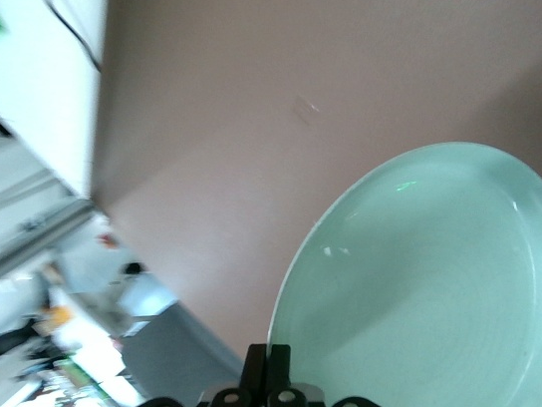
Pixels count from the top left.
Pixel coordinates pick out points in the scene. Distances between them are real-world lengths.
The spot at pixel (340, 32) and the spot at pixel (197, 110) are 0.24 m apart.
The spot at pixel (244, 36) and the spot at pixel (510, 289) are 0.34 m apart.
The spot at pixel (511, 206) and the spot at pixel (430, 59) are 0.17 m apart.
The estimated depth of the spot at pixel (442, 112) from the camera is 0.33 m.
